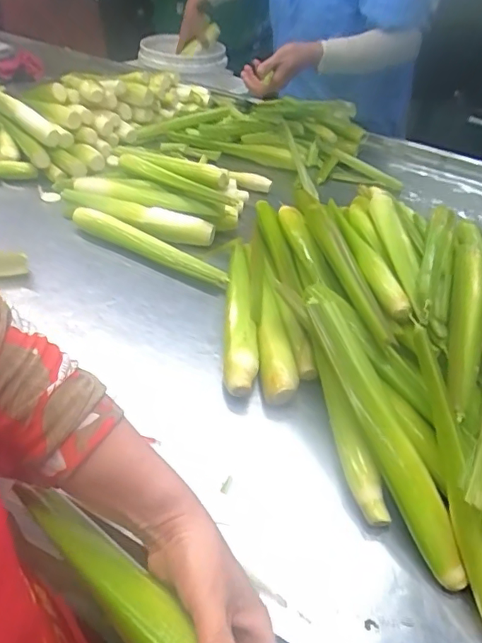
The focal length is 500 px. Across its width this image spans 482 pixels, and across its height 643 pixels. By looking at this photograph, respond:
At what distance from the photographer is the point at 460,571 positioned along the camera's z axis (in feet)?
1.430

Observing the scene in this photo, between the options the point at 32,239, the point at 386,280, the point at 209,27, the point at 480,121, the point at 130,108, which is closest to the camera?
the point at 386,280

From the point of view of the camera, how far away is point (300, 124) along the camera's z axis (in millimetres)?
1113

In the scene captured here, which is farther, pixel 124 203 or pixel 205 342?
pixel 124 203

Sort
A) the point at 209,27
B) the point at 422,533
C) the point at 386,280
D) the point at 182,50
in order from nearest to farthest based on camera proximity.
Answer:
the point at 422,533 → the point at 386,280 → the point at 209,27 → the point at 182,50

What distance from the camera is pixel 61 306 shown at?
2.342ft

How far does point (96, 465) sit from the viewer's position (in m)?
0.344

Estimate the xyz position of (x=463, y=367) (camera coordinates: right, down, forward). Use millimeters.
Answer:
(252, 52, 563)

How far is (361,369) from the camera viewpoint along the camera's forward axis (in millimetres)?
538

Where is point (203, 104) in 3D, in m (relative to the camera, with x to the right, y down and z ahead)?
(-0.089, -0.524, 1.197)

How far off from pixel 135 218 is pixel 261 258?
22.9 cm

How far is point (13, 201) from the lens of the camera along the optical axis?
0.879 m

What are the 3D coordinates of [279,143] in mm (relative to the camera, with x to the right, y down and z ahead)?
(82, -382, 1063)

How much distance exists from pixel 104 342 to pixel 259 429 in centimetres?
24.4

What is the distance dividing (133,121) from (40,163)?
0.915 feet

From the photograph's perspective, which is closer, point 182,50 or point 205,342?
point 205,342

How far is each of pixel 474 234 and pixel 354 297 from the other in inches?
15.24

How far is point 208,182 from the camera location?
0.831 m

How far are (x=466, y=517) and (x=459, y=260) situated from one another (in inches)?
15.57

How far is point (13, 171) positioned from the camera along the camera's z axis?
91.2 centimetres

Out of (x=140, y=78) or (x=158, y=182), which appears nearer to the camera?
(x=158, y=182)

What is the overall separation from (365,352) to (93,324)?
0.369m

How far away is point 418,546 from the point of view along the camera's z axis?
0.459 metres
